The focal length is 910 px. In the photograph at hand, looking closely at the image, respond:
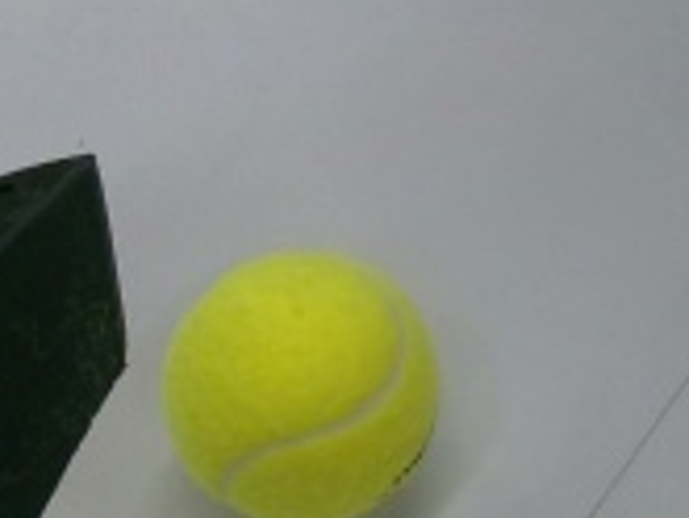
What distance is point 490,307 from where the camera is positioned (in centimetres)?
28.1

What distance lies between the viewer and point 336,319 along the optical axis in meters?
0.201

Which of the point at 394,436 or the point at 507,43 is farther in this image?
the point at 507,43

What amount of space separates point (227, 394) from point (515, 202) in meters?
0.145

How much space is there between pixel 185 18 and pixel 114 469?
0.602ft

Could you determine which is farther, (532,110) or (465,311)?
(532,110)

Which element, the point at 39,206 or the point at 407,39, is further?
the point at 407,39

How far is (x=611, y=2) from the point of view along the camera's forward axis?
376 mm

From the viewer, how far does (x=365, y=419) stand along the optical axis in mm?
198

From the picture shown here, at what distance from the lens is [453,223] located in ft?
0.984

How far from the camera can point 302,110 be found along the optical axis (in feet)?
1.081

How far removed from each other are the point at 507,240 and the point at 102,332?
0.217 meters

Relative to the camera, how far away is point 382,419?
7.88 inches

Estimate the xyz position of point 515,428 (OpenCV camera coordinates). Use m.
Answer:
(0.050, 0.049, 0.256)

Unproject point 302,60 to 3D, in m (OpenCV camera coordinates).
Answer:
(-0.014, -0.074, 0.345)

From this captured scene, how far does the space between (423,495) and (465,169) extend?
0.121m

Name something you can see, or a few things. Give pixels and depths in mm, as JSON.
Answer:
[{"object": "loose tennis ball", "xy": [302, 386], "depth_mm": 195}]

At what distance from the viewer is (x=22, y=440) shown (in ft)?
0.267
